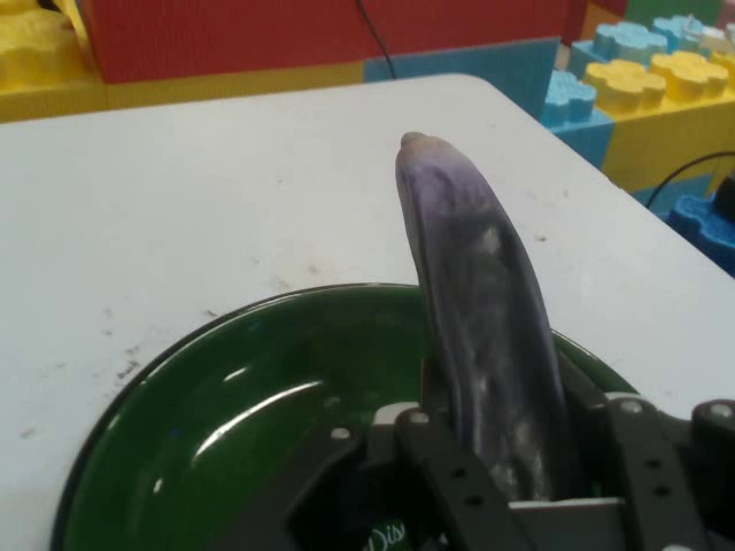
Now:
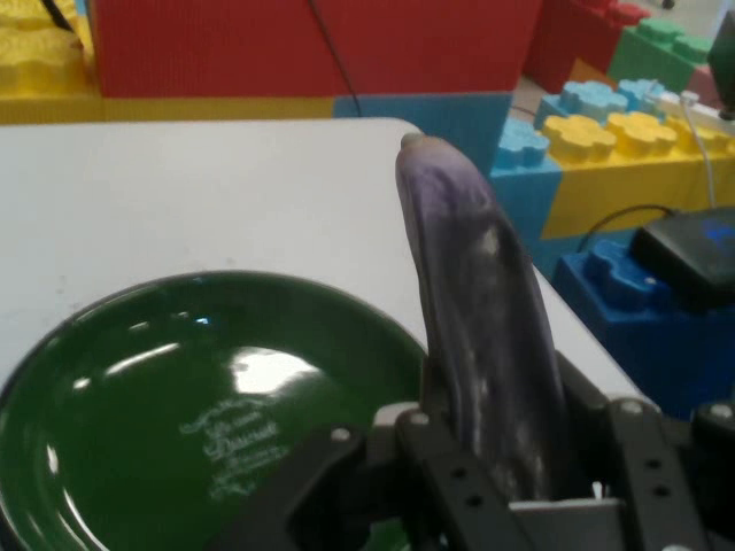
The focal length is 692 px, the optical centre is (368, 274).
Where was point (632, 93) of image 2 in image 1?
[670, 31]
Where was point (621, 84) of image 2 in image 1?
[656, 23]
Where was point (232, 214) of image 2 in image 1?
[299, 206]
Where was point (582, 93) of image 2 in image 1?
[618, 35]
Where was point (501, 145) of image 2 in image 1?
[546, 98]
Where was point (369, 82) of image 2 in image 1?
[402, 39]
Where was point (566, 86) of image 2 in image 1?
[599, 29]
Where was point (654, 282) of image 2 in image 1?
out of view
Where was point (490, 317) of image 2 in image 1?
moved
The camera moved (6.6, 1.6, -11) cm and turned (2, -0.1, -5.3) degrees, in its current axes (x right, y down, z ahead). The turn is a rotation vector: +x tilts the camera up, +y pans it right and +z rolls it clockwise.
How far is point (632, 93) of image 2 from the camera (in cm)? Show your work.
In image 1: (670, 31)
Lens distortion: small
Without the rotation = (670, 31) rotated by (-2, 0.1, 5.3) degrees = (688, 86)
Parallax in x = 688 - 632 = 56 px
Pixels from centre = 688 - 368 = 320 px
Depth = (focal length × move right - pixels from centre × move ahead) / parallax = (692 × 6.6 - 320 × (-11)) / 56 = (4567.2 - (-3520)) / 56 = 8087.2 / 56 = 144.4 cm
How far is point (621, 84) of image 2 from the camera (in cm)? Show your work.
In image 1: (656, 23)
Lens distortion: small
Without the rotation = (656, 23) rotated by (-2, 0.1, 5.3) degrees = (675, 77)
Parallax in x = 675 - 621 = 54 px
Pixels from centre = 675 - 368 = 307 px
Depth = (focal length × move right - pixels from centre × move ahead) / parallax = (692 × 6.6 - 307 × (-11)) / 54 = (4567.2 - (-3377)) / 54 = 7944.2 / 54 = 147.1 cm
